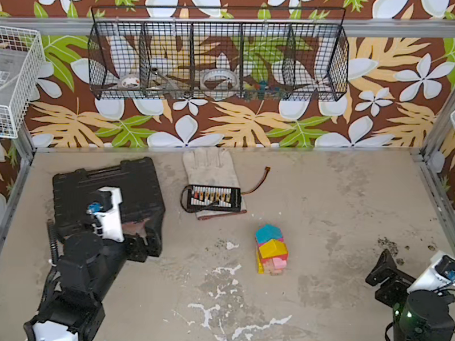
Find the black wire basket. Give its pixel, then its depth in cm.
(144, 53), 98.4 cm
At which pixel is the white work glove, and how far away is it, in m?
(206, 166), 1.171 m
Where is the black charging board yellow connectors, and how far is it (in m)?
(193, 197), 1.078 m
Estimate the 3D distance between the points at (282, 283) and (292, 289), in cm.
2.6
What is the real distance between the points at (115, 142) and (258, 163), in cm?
43.2
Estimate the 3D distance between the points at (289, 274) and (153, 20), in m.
0.654
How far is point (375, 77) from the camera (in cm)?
106.8
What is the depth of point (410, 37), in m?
0.983
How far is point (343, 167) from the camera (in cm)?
118.7
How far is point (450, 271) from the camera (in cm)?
67.7
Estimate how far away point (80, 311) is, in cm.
61.4
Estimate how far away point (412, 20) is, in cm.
95.1
